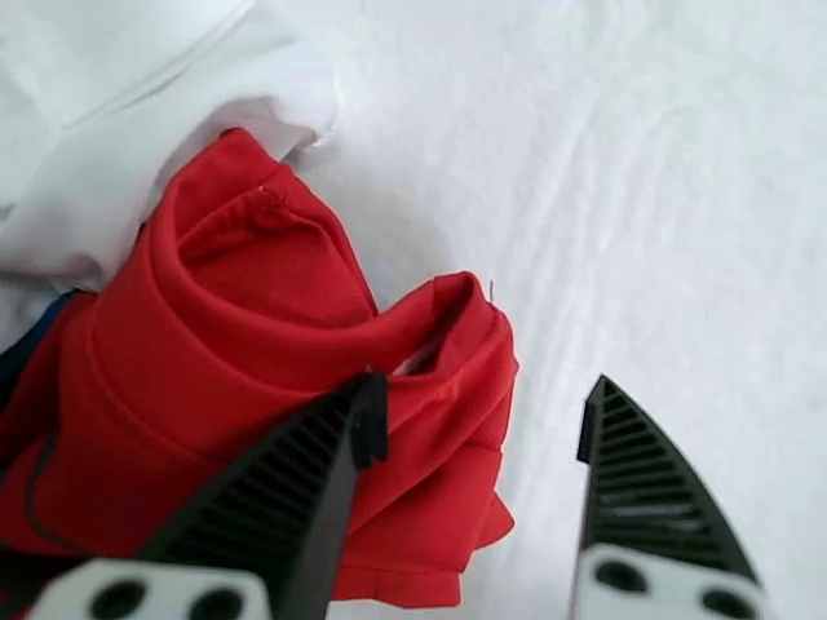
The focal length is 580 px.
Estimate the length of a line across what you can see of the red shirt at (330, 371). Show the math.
Real span ≈ 11.9 cm
Endpoints: (49, 328), (511, 399)
Apparent span = √((511 - 49)² + (399 - 328)²) = 467 px
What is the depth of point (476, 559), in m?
0.20
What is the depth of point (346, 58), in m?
0.17
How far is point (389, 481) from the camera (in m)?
0.14
